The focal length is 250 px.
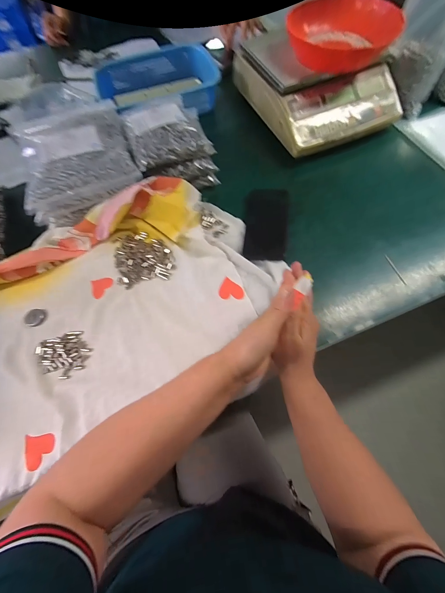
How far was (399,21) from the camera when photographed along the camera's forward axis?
44.6cm

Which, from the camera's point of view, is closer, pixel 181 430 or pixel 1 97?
pixel 181 430

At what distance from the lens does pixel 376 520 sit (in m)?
0.255

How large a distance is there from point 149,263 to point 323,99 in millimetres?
481

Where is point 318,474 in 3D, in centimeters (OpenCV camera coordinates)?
(11.3, 20.9, 28.9)

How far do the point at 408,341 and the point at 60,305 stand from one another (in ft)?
5.490

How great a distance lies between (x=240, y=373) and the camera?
0.847 feet

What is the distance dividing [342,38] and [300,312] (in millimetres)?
594

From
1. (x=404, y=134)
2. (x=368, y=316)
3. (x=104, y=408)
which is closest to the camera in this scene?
(x=104, y=408)

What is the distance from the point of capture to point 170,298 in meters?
0.416

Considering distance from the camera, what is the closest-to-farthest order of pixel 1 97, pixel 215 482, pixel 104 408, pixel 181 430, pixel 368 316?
pixel 181 430 < pixel 104 408 < pixel 368 316 < pixel 215 482 < pixel 1 97

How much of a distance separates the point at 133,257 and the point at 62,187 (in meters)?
0.154

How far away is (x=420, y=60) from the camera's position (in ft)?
1.632

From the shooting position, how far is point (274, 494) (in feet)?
1.387

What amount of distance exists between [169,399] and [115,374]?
16.4cm

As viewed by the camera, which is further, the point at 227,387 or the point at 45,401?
the point at 45,401

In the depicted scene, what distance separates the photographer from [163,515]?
0.392 metres

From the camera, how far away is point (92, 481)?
0.659 feet

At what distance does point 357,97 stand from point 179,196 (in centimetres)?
42.8

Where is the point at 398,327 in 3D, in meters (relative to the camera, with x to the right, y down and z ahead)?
(1.018, 0.181, 1.427)

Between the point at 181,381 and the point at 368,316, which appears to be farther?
the point at 368,316

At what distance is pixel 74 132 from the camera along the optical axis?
43.7 centimetres

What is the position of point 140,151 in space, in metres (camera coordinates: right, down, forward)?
(-0.144, -0.256, 0.435)
